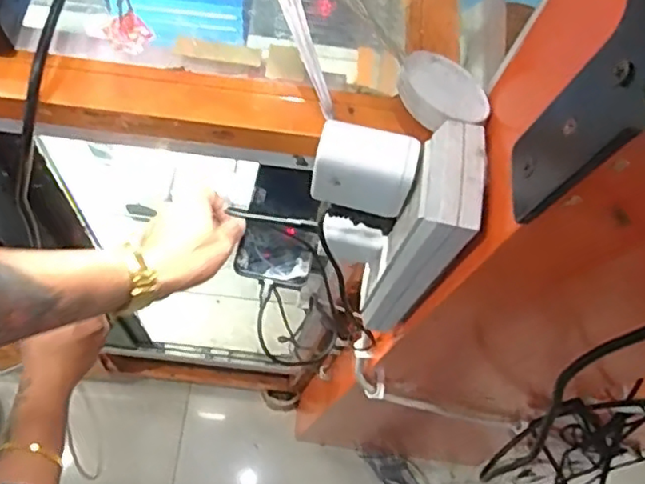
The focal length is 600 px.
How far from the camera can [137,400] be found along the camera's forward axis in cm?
131.7

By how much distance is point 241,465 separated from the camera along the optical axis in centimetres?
131.1

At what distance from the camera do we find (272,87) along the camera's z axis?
0.376m

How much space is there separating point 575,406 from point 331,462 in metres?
0.797

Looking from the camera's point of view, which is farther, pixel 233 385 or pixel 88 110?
pixel 233 385

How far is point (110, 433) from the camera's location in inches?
50.68

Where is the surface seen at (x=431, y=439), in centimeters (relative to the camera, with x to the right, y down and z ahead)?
(23.4, 42.6, 133.3)

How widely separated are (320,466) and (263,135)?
111.4 cm

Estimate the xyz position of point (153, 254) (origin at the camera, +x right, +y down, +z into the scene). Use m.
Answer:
(-0.138, 0.010, 0.484)

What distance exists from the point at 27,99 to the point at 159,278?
17.3cm

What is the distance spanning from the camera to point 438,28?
412 millimetres

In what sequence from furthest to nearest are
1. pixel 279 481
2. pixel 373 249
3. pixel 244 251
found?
pixel 279 481 → pixel 244 251 → pixel 373 249

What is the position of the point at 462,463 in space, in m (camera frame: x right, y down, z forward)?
(0.299, 0.475, 1.328)

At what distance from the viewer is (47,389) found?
51.6 centimetres

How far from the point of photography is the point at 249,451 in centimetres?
133.3

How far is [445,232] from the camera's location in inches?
12.41

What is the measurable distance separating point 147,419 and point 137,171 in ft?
2.507

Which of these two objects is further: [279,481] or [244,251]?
[279,481]

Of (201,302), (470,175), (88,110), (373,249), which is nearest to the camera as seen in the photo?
(470,175)

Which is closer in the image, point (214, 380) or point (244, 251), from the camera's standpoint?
point (244, 251)

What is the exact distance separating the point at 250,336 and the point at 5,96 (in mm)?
819

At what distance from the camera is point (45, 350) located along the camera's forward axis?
52.9cm

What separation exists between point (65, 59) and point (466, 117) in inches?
9.58
